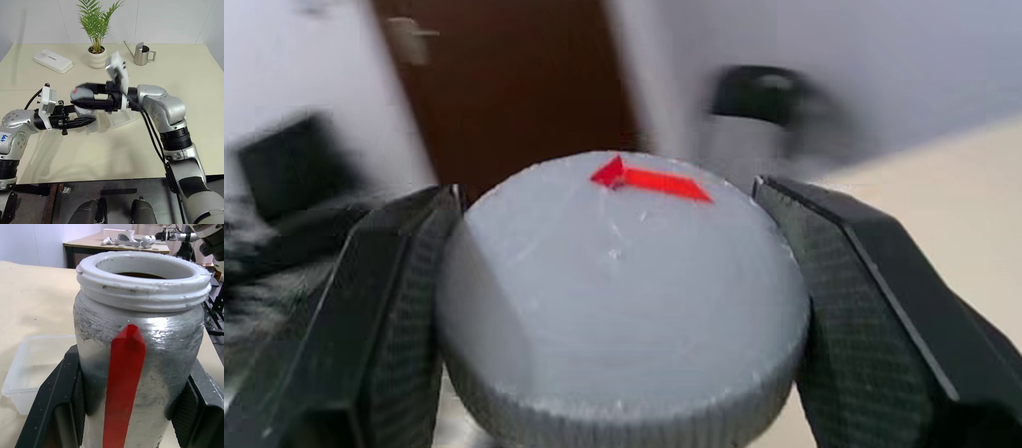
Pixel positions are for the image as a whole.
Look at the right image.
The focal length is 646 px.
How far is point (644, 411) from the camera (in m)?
0.069
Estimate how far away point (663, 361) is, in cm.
7.3
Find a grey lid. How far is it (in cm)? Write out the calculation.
Position in the image: (621, 304)
Opposite edges: (437, 282), (800, 349)
Apparent span = √((800 - 437)² + (349 - 282)²) = 369 px
Actual span ≈ 4.6 cm
Distance from the camera = focal length × actual span / apparent span = 646 × 4.6 / 369 = 8.1 cm
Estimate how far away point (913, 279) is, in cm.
6.7
